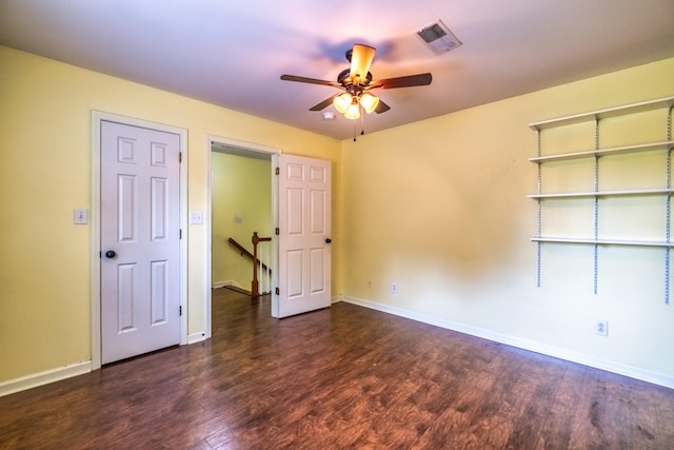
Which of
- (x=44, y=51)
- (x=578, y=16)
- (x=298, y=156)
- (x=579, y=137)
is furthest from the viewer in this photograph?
(x=298, y=156)

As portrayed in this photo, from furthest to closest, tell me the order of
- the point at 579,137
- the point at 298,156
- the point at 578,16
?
1. the point at 298,156
2. the point at 579,137
3. the point at 578,16

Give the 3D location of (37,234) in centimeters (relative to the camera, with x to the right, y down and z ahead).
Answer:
(-220, 7, 221)

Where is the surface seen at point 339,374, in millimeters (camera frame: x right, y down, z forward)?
(21, 1187, 2389)

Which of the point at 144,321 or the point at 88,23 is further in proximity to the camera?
the point at 144,321

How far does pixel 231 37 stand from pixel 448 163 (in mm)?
2473

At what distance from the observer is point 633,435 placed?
67.9 inches

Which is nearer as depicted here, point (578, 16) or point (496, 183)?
point (578, 16)

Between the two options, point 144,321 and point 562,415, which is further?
point 144,321

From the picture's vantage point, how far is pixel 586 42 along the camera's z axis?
201 cm

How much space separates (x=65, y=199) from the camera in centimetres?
232

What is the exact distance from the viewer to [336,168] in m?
4.50

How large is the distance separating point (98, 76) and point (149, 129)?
0.50m

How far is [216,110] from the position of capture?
315 cm

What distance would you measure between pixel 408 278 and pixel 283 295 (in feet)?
5.14

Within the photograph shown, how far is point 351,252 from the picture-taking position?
4.45 meters

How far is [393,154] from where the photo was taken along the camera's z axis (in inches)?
154

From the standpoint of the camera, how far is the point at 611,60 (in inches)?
87.8

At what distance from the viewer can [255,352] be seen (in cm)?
278

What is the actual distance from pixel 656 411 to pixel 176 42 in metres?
3.98

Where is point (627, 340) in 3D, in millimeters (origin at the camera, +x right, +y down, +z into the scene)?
(2302, 919, 2387)

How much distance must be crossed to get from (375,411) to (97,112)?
3.09 metres

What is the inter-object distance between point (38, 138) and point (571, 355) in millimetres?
4604
